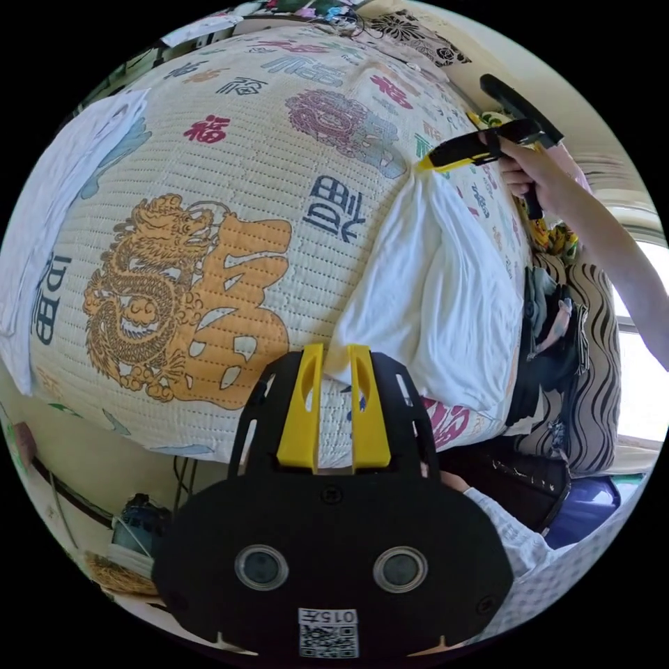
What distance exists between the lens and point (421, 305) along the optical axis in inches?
7.88

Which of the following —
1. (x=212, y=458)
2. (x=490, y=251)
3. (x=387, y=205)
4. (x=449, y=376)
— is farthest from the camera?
(x=490, y=251)

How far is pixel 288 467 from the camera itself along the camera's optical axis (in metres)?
0.060

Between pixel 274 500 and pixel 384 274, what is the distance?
181 millimetres

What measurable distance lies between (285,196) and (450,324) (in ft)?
0.751

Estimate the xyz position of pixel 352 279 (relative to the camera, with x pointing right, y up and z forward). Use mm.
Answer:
(14, 53, 163)

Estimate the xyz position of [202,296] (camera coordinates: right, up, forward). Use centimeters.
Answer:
(-9.3, 3.1, 11.4)

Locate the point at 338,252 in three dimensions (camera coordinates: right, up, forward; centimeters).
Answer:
(0.1, 7.5, 15.5)

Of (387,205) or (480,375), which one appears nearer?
(387,205)

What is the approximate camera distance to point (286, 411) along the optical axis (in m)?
0.077

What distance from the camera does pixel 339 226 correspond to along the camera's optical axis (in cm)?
15.3

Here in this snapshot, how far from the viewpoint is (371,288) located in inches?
6.63

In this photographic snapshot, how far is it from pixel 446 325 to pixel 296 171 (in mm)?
232

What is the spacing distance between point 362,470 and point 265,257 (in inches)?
5.62

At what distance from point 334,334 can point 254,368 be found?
0.067m

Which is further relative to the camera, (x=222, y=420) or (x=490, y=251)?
(x=490, y=251)

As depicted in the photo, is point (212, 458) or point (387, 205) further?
point (387, 205)

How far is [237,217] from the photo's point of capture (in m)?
0.119

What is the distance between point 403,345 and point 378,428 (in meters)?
0.134

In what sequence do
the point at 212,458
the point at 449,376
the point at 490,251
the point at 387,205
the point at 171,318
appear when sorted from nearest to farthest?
the point at 171,318, the point at 212,458, the point at 387,205, the point at 449,376, the point at 490,251

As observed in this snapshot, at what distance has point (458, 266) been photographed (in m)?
0.229

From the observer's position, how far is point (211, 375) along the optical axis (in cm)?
11.5

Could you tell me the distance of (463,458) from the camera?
501 millimetres
